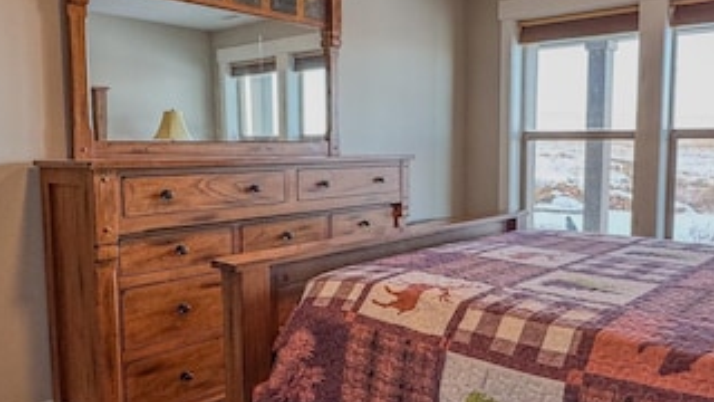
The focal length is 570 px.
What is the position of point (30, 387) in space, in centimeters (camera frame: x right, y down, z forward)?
(-120, 69, 231)

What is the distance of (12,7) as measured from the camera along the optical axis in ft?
7.10

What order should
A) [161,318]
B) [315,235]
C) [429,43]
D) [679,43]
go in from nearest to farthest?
1. [161,318]
2. [315,235]
3. [679,43]
4. [429,43]

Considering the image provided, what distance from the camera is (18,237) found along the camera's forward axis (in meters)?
2.24

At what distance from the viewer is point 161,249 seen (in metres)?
2.13

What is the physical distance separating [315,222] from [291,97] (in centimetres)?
76

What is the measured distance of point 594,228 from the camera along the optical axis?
3.73m

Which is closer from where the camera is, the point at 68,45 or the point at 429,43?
the point at 68,45

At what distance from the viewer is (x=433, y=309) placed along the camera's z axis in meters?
1.32

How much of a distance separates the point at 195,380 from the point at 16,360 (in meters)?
0.64

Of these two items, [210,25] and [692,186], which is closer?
[210,25]

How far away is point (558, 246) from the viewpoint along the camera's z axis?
6.42 ft

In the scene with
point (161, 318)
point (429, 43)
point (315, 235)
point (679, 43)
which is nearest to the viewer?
point (161, 318)

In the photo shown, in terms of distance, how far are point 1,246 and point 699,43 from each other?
362 cm

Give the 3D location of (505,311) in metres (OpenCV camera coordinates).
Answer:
(0.33, 0.24, 1.23)

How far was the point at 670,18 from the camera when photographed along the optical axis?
315 cm

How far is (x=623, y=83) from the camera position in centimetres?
347

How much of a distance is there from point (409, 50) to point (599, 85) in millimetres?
1294

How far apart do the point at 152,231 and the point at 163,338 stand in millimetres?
403

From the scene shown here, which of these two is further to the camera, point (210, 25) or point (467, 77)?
point (467, 77)

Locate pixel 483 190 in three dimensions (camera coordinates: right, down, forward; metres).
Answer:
(0.96, -0.08, 4.15)

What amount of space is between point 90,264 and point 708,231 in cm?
324

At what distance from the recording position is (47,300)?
2308 millimetres
